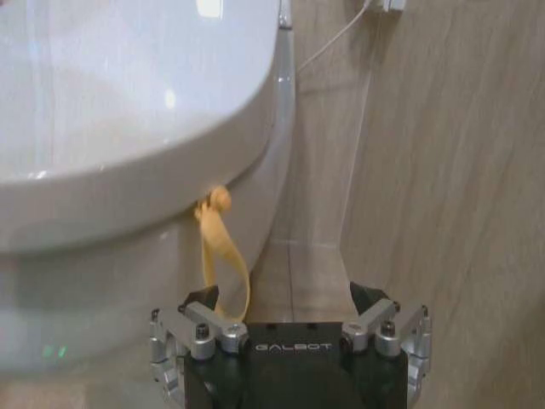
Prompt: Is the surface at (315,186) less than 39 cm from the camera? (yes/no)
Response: No

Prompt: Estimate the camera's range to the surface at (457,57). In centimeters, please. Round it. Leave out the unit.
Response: 48

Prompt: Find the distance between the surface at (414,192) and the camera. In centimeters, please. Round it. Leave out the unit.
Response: 57

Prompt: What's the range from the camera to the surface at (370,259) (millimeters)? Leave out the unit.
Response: 744

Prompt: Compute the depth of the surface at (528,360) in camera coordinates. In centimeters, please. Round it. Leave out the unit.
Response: 31

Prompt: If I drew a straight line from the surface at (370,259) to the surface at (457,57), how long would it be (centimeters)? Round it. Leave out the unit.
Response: 41

